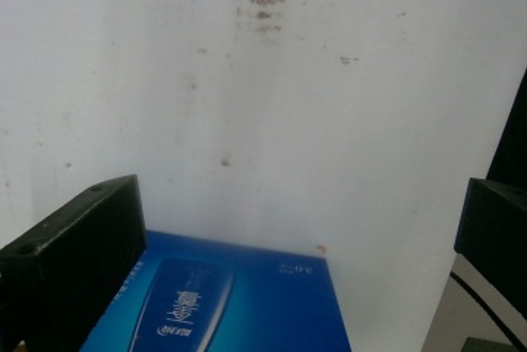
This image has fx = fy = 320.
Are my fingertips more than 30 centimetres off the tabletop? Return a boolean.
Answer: False.
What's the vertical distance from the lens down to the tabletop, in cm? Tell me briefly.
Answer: The camera is at 30.0 centimetres.
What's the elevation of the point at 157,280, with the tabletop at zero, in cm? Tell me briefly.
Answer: It's 8.1 centimetres up.
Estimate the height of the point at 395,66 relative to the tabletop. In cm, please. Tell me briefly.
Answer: Its height is 0.0 centimetres.
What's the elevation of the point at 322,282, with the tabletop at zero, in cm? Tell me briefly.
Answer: Its height is 4.8 centimetres.
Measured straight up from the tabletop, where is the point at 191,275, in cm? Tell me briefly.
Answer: It's 6.9 centimetres up.
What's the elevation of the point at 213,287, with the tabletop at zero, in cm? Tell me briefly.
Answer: Its height is 7.9 centimetres.
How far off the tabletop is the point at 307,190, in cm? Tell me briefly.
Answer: It's 0.0 centimetres up.
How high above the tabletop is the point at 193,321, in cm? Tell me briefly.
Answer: Its height is 11.9 centimetres.
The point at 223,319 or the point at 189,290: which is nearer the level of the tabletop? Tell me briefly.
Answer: The point at 189,290 is lower.
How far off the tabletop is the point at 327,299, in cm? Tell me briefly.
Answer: Its height is 7.2 centimetres.
